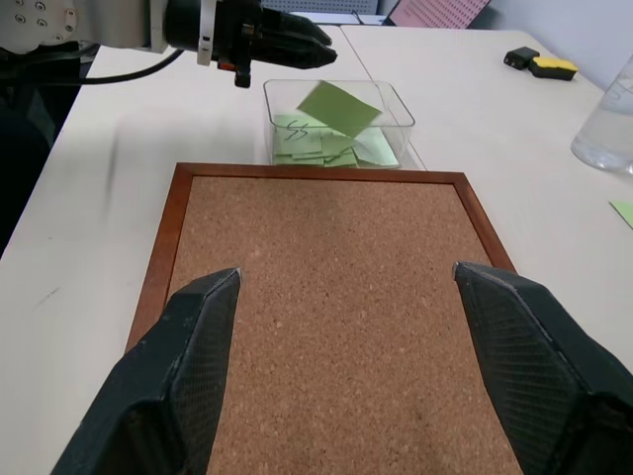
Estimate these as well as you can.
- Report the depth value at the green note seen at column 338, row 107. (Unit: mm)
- 419 mm.
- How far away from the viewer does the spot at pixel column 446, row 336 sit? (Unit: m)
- 0.271 m.
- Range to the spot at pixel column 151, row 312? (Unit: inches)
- 10.4 in.
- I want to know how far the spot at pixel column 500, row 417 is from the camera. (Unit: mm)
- 79 mm.
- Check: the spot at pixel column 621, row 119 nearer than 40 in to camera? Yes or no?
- Yes.
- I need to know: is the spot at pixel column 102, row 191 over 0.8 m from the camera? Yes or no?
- No.
